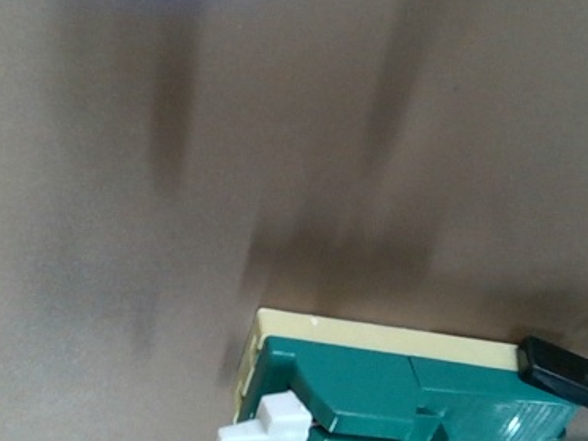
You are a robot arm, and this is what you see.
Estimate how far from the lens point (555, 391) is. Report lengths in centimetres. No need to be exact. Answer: Approx. 22 cm.
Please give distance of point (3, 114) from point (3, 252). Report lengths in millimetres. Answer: Approx. 45 mm.
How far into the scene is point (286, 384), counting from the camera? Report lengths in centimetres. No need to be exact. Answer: Approx. 20 cm.
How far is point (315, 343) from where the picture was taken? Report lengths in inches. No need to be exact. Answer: Approx. 8 in.
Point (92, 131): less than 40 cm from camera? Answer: Yes.
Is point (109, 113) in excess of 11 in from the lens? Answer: No.
